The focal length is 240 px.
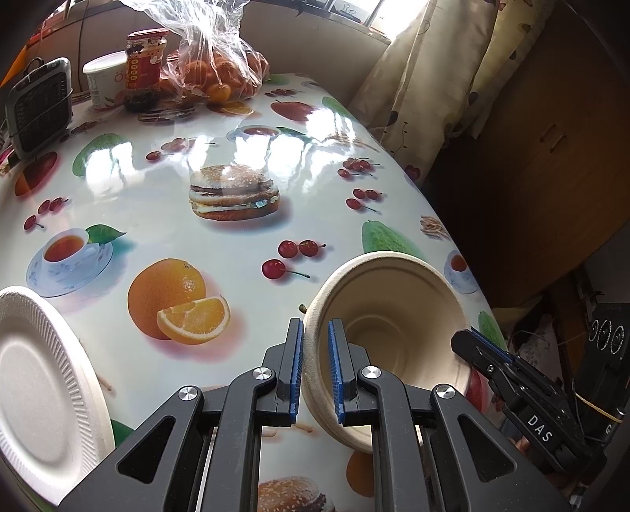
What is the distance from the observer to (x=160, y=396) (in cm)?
12.1

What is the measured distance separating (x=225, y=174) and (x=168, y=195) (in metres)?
0.066

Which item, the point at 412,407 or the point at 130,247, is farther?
the point at 130,247

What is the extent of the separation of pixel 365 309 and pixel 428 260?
0.159 m

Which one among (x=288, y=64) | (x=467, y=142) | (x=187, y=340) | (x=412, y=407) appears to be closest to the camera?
(x=412, y=407)

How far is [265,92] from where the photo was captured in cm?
38.8

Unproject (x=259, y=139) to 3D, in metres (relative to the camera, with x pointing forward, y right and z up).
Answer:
(0.291, -0.073, 0.169)

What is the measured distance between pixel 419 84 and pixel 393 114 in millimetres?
104

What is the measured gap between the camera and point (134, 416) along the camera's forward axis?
104mm

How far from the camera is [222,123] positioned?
0.936 ft

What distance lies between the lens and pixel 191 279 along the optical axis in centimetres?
17.0

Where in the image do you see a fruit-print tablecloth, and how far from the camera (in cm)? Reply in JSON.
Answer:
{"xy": [158, 221], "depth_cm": 18.2}

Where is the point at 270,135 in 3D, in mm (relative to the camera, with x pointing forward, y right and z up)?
(304, -61, 182)

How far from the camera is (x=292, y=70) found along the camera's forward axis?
0.500 m

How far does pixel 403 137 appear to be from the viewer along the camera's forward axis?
49.5cm

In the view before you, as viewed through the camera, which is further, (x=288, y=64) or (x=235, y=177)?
(x=288, y=64)

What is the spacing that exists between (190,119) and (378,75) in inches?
22.42

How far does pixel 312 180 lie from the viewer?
0.280 meters
